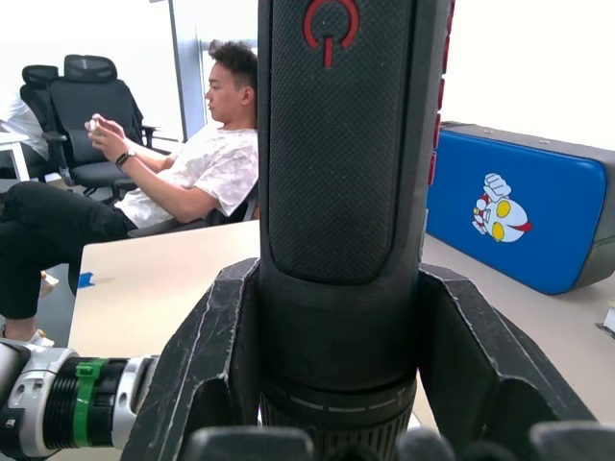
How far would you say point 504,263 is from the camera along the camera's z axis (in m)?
0.569

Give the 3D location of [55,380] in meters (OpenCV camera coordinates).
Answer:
(-0.164, 0.099, 0.238)

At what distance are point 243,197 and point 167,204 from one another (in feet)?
0.829

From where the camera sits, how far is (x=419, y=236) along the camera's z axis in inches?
2.82

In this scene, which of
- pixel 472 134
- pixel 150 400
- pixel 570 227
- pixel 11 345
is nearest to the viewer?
pixel 150 400

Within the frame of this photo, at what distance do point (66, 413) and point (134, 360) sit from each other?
46 millimetres

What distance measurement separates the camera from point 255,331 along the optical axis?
0.245ft

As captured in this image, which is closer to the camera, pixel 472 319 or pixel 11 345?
pixel 472 319

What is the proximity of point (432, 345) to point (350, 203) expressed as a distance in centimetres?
3.6

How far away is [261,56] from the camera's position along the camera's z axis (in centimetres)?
6.3

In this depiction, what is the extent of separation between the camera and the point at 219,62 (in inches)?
50.49

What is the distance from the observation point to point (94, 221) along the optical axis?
4.008ft

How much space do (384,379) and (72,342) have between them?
0.451 m

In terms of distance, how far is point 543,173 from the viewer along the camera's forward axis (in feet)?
1.644

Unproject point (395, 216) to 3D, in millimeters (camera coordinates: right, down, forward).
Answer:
(15, -2, 65)

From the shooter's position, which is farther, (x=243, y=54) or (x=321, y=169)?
(x=243, y=54)

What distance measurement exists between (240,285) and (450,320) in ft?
0.129

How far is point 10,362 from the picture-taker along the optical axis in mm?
235

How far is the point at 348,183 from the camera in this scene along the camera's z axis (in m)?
0.063

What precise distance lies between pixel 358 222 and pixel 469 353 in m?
0.028

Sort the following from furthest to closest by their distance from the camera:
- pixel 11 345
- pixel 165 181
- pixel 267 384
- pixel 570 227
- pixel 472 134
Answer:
pixel 165 181 → pixel 472 134 → pixel 570 227 → pixel 11 345 → pixel 267 384

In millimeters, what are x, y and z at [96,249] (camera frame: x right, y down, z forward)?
(-360, 38, 627)

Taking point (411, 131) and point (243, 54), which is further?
point (243, 54)
